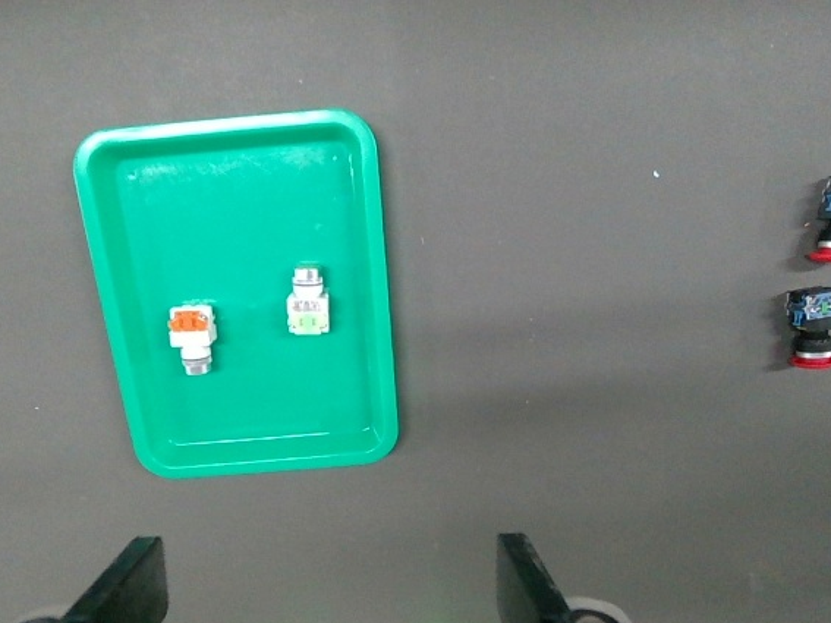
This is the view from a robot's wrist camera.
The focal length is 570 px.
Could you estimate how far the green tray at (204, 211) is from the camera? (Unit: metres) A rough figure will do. 0.52 m
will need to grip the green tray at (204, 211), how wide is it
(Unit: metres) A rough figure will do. 0.26 m
